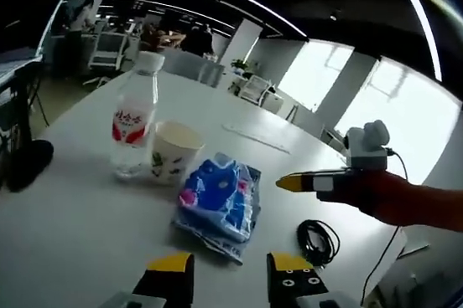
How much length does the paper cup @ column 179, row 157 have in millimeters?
90mm
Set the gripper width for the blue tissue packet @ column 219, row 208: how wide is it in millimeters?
124mm
